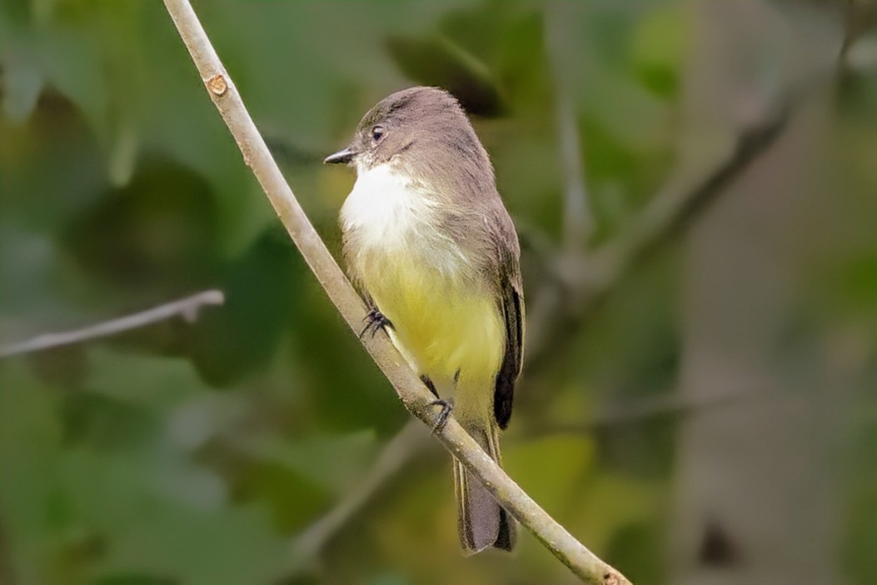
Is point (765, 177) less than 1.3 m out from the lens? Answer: yes
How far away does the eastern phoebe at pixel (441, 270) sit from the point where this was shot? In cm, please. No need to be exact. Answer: 47 cm, roughly.
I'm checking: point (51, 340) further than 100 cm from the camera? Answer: no
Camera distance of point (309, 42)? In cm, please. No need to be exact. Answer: 53 cm.
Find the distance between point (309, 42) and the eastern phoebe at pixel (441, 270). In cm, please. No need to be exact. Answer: I get 11 cm.
